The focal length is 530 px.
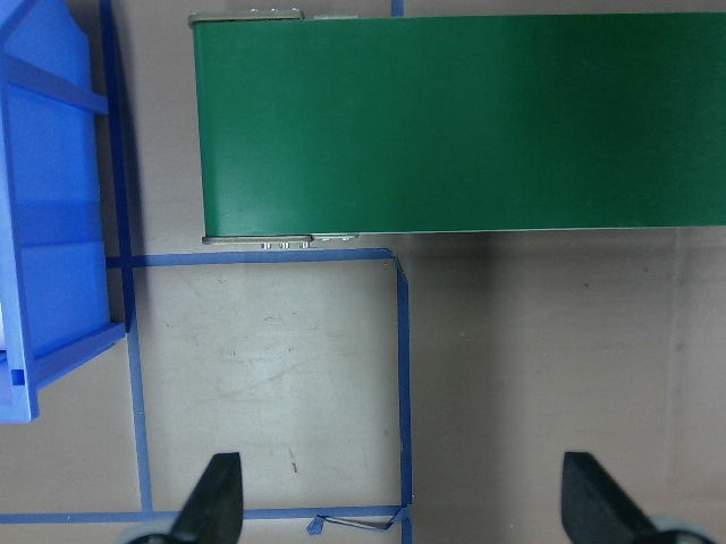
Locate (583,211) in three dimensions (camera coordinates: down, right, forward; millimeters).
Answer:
(-46, 159, 384)

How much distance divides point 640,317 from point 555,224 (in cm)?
15.2

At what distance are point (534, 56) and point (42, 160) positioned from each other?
35.2 cm

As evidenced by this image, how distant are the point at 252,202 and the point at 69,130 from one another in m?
0.155

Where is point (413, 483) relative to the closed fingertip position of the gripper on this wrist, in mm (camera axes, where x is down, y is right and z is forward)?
(136, 31, 325)

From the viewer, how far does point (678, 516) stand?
49.0 centimetres

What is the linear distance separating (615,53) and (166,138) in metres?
0.356

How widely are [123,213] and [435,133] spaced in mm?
274

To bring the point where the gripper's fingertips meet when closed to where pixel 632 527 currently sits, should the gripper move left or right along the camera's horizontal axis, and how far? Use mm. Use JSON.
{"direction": "right", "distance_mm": 44}

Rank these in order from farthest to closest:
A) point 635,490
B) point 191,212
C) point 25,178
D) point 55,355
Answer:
1. point 635,490
2. point 191,212
3. point 55,355
4. point 25,178

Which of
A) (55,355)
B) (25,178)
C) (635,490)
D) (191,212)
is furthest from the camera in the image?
(635,490)

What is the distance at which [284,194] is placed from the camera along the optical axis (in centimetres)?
38.2

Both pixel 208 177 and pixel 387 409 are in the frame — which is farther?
pixel 387 409

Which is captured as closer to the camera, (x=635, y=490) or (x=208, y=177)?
(x=208, y=177)

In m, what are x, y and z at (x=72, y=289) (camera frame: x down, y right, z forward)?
(0.012, -0.224, 0.401)

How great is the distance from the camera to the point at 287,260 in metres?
0.459

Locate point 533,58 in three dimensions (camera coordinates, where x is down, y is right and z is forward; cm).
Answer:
(-15.3, 11.9, 37.3)

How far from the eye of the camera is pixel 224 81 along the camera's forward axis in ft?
1.223

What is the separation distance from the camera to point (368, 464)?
48.3 cm

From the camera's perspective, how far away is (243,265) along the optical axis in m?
0.459

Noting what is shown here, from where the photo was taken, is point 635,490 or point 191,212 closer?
point 191,212

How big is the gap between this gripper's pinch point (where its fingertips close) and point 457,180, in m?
0.260

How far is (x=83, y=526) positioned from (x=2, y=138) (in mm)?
368

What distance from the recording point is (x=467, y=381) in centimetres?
47.3

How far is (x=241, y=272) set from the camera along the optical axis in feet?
1.510

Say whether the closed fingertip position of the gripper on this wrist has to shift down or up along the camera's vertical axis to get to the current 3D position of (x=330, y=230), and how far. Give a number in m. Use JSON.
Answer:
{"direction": "up", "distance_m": 0.089}

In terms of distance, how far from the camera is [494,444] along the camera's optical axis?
18.92 inches
